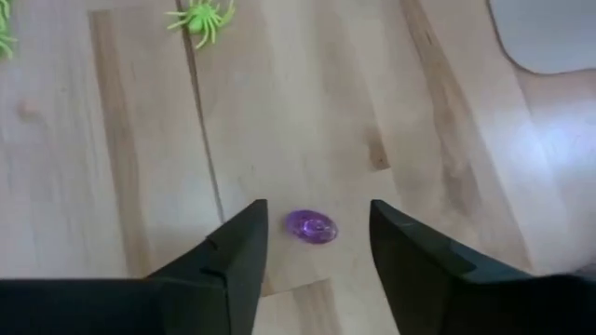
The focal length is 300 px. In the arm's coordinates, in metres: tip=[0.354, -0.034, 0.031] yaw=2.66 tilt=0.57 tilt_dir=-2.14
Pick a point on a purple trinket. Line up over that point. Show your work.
Purple trinket: pixel (309, 224)
Going straight down, the gripper lands at: (314, 220)
Gap right in the picture ≈ -0.002 m
Gap up in the picture ≈ -0.002 m
Picture right, in the arm's axes = (cos(yaw), sin(yaw)) = (cos(2.66), sin(2.66)) = (-0.886, 0.463)
Picture up, in the arm's axes = (-sin(yaw), cos(yaw)) = (-0.463, -0.886)
Move = gap right × picture right + gap up × picture up = -0.002 × (-0.886, 0.463) + (-0.002) × (-0.463, -0.886) = (0.003, 0.001) m
Goal = tip + move = (0.354, -0.034) + (0.003, 0.001) = (0.357, -0.033) m
Distance to move = √(0.003² + 0.001²) = 0.003 m
Already lined up (within 0.02 m)? 0.003 < 0.02, so yes
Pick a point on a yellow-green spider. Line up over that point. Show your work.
Yellow-green spider: pixel (203, 21)
Going straight down, the gripper lands at: (314, 220)
Gap right in the picture ≈ -0.056 m
Gap up in the picture ≈ 0.099 m
Picture right, in the arm's axes = (cos(yaw), sin(yaw)) = (cos(2.66), sin(2.66)) = (-0.886, 0.463)
Picture up, in the arm's axes = (-sin(yaw), cos(yaw)) = (-0.463, -0.886)
Move = gap right × picture right + gap up × picture up = -0.056 × (-0.886, 0.463) + 0.099 × (-0.463, -0.886) = (0.004, -0.114) m
Goal = tip + move = (0.354, -0.034) + (0.004, -0.114) = (0.358, -0.148) m
Distance to move = √(0.004² + (-0.114)²) = 0.114 m
Already lined up (within 0.02 m)? 0.114 ≥ 0.02, so no
